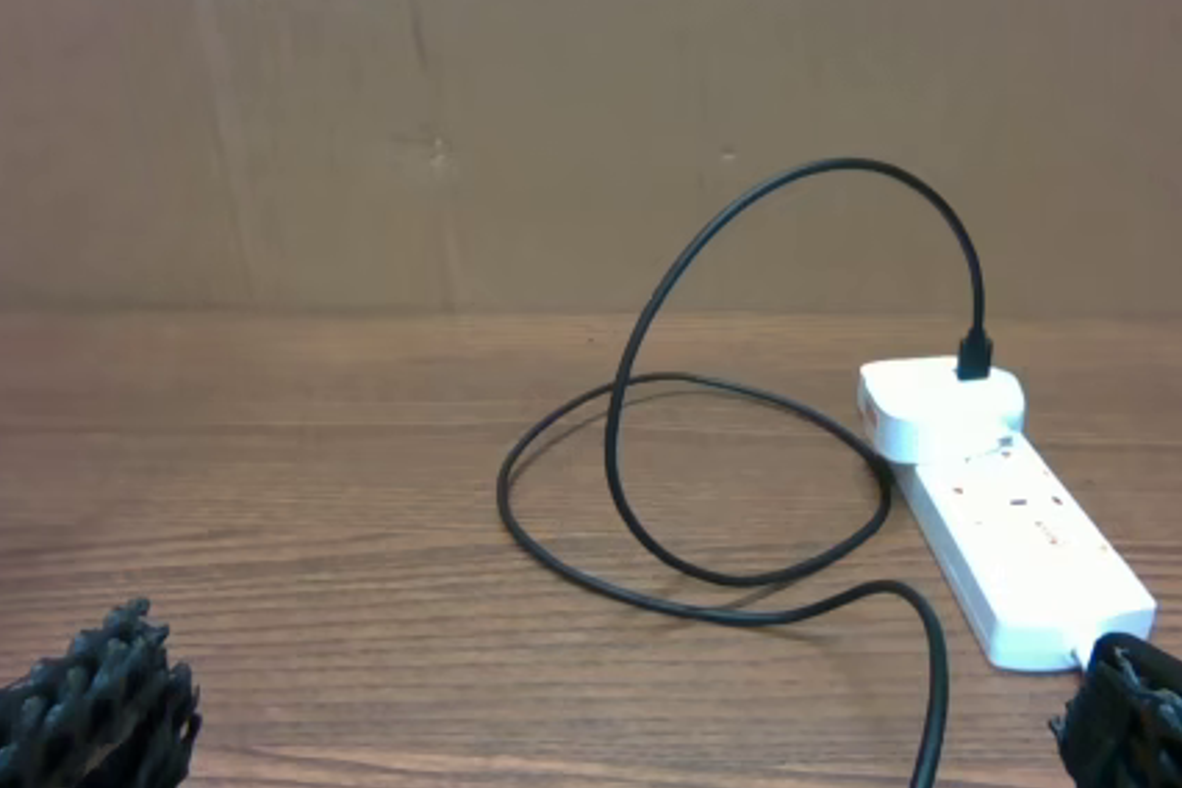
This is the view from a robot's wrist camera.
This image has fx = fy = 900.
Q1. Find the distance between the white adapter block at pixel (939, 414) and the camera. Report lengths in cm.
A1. 39.7

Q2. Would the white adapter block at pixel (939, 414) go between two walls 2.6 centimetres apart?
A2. no

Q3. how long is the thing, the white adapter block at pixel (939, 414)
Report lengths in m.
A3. 0.070

